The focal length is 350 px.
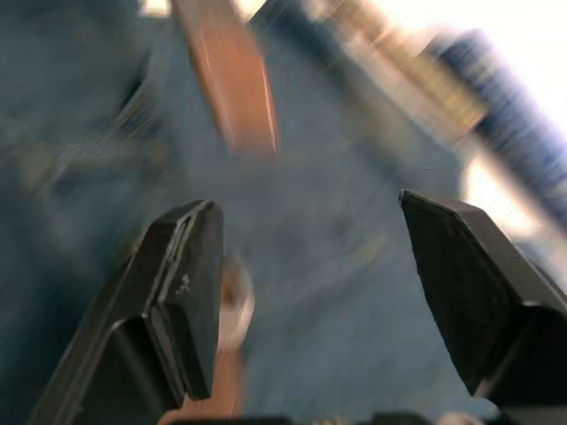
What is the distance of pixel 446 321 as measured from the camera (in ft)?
0.252

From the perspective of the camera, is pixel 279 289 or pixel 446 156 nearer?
pixel 279 289

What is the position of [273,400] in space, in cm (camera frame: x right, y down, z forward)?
(-0.4, 7.3, 12.7)

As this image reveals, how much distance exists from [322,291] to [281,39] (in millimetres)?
247

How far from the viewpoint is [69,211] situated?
123 mm

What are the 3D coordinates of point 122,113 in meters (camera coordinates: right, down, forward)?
(-0.078, -0.044, 0.166)

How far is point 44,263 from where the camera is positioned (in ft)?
0.361

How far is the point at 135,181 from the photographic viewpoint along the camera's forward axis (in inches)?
5.76

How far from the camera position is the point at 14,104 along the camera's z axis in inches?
5.55

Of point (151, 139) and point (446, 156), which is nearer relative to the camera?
point (151, 139)

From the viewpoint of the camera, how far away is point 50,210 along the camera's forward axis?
0.120m

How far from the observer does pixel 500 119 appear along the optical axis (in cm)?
46.8

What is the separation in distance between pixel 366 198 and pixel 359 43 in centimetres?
29.7

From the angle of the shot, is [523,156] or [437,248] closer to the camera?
[437,248]

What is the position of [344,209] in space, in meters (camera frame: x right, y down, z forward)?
(0.039, 0.003, 0.224)

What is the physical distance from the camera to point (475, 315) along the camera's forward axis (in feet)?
0.219

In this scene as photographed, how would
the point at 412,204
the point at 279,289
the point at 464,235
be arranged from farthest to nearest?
the point at 279,289
the point at 412,204
the point at 464,235

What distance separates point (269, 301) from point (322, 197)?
3.48 inches

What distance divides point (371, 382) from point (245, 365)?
66 millimetres

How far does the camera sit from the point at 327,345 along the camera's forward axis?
0.155 meters

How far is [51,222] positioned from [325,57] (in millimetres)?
303

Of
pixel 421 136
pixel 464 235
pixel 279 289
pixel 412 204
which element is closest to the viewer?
pixel 464 235

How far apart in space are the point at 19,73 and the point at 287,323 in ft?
0.526
